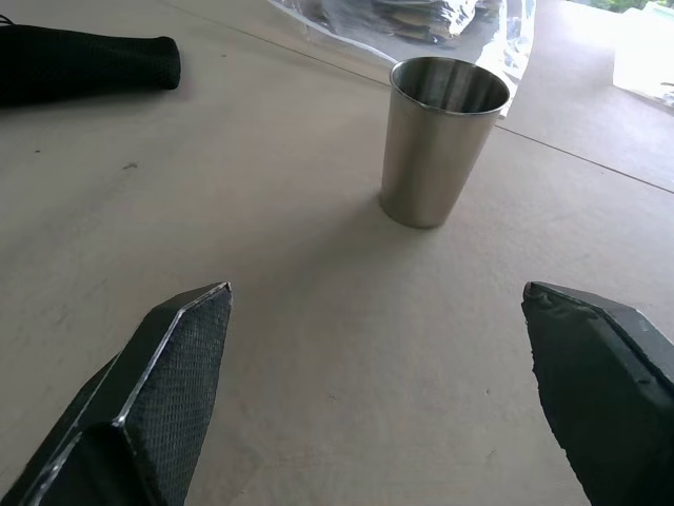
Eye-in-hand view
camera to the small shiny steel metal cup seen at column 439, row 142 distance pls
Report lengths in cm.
20
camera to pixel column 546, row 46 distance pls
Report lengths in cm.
42
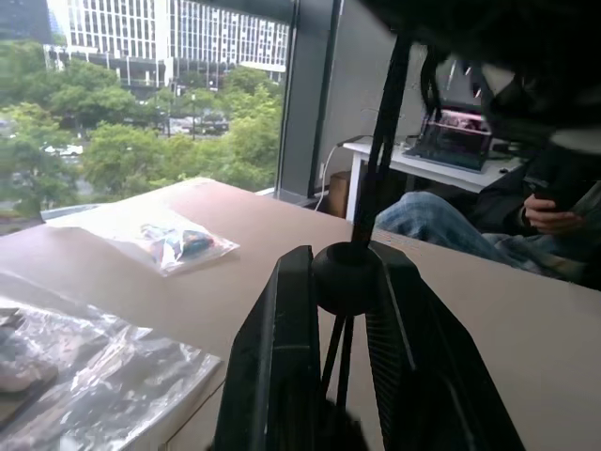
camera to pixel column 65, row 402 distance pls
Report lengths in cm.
25
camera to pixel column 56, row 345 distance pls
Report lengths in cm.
29
